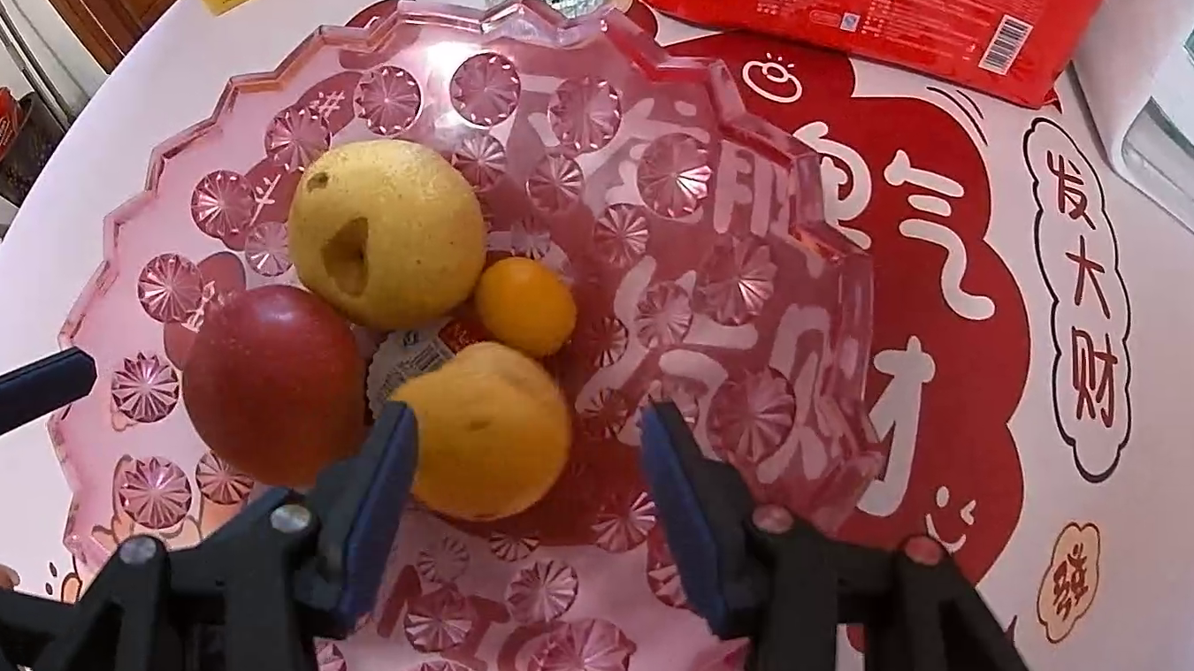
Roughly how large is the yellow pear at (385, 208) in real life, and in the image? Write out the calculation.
Real span: about 6.5 cm
Opposite edges: (382, 139), (392, 331)
Apparent span = sqrt((392 - 382)^2 + (331 - 139)^2) = 192 px
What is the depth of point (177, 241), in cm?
19.3
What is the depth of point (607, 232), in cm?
20.0
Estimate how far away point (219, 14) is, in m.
0.37
